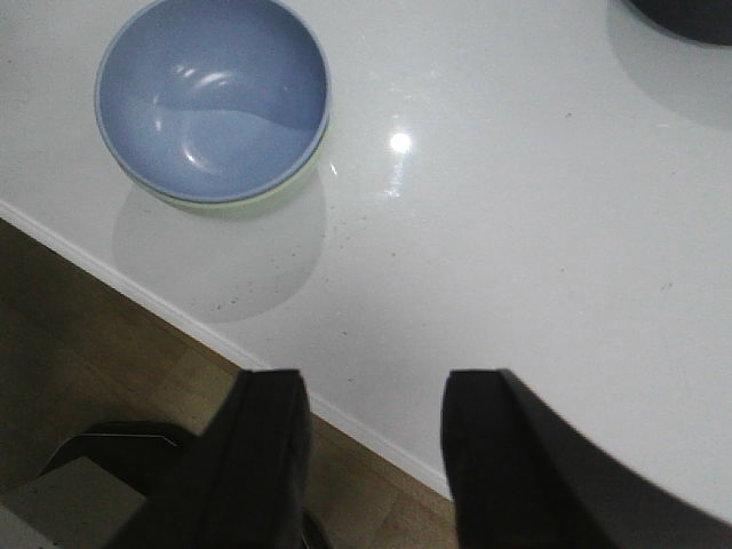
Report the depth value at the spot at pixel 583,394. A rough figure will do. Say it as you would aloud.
Thirty-four centimetres.
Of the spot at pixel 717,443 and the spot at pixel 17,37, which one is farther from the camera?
The spot at pixel 17,37.
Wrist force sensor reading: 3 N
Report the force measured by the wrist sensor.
3 N
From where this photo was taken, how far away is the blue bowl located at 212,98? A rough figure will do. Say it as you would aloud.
Thirty-eight centimetres.
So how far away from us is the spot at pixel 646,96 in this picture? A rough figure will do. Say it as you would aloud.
Forty-two centimetres.
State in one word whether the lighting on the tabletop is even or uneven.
Uneven
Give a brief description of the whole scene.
A glossy white table fills most of the view, with a round blue bowl near its edge and part of a dark object at the top right corner. Two black gripper fingers reach in from the bottom, and a brown floor shows below the table's edge.
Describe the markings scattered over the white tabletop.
small dark specks
